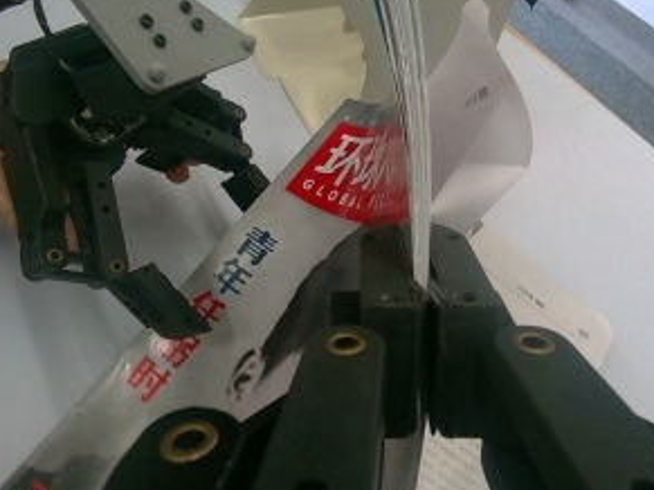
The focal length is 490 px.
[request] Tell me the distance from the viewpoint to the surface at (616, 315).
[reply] roughly 29.9 centimetres
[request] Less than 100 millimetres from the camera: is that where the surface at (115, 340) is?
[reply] no
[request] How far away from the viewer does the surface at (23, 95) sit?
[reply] roughly 18.6 centimetres
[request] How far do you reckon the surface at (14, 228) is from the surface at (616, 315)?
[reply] roughly 32.9 centimetres
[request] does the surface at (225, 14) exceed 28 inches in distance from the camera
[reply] no
